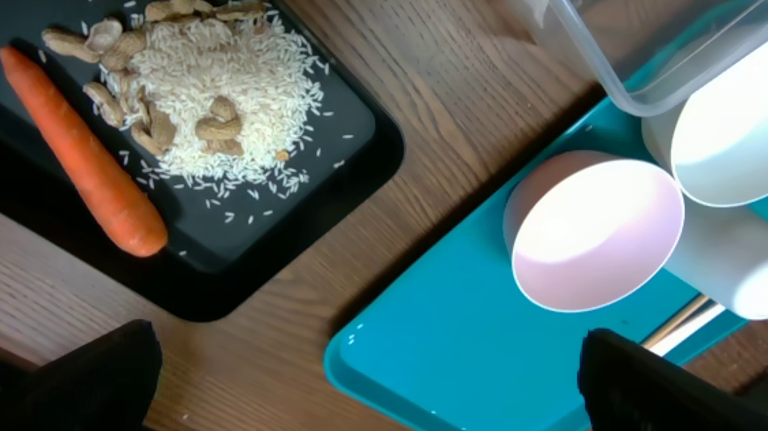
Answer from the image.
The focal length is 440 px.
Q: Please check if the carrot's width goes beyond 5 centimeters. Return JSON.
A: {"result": false}
